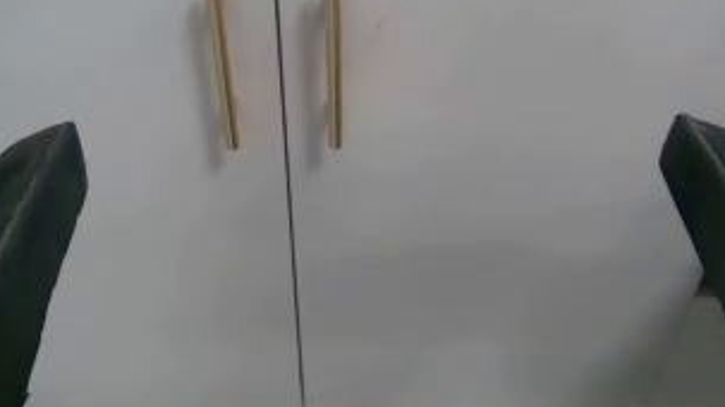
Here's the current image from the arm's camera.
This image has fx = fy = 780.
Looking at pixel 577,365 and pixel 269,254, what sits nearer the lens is pixel 269,254.
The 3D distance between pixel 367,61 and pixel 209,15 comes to 12.4 cm.
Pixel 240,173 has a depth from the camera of 64.6 cm.
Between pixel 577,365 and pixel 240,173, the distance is 46.2 cm.
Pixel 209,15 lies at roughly 51.0 cm from the camera.
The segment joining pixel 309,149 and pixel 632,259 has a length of 34.0 cm.
